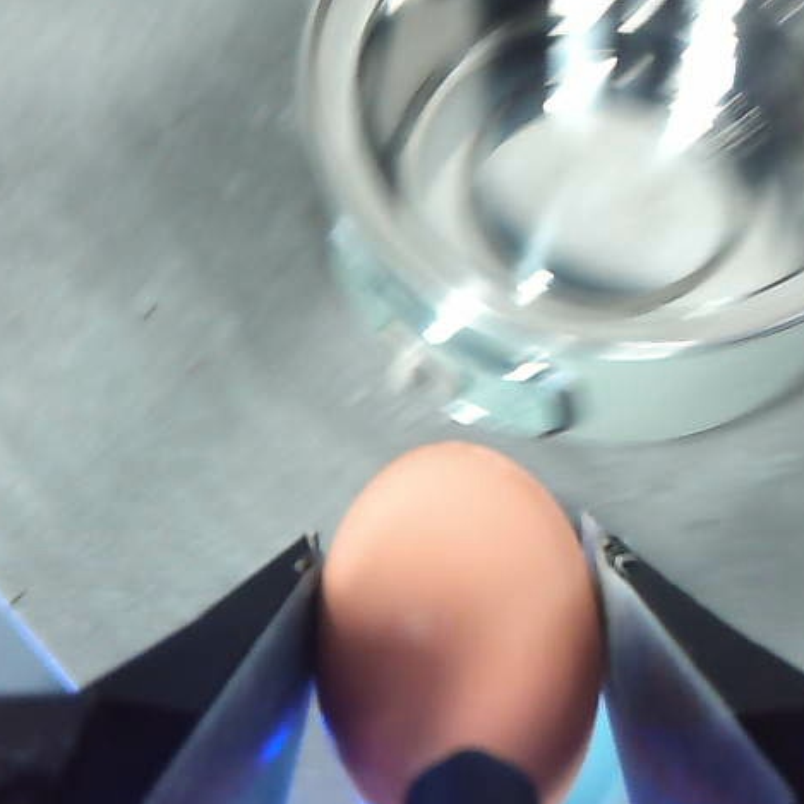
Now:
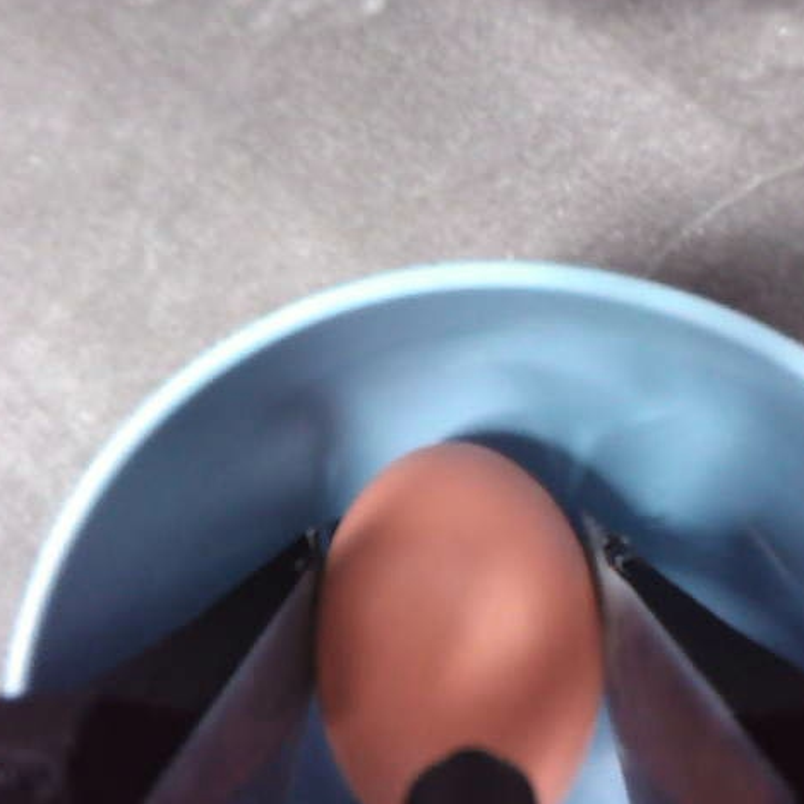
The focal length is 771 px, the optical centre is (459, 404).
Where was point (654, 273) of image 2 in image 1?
hidden
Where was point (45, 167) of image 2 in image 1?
[300, 463]
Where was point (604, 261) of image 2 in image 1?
hidden
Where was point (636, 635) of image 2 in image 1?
on the gripper
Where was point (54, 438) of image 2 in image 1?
hidden
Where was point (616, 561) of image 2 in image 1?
on the gripper
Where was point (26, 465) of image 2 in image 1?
hidden
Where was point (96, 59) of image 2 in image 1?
[329, 421]
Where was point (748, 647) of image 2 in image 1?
on the gripper
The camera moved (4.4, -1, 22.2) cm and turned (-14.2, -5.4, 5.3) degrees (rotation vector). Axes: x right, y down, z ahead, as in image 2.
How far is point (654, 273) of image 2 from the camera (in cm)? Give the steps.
In image 1: hidden, so can't triangulate
Depth by eye ≈ 14.1 cm
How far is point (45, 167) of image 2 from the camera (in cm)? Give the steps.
In image 1: (300, 463)
Lens distortion: small
With the camera's turn undone = (300, 463) rotated by (14.2, 5.4, -5.3) degrees = (371, 282)
Shift in x = 371 - 45 = 326 px
Pixels from centre = 371 - 459 = -88 px
Depth = (focal length × move right - pixels from centre × move ahead) / shift = (771 × 4.4 - (-88) × 22.2) / 326 = (3392.4 - (-1953.6)) / 326 = 5346 / 326 = 16.4 cm
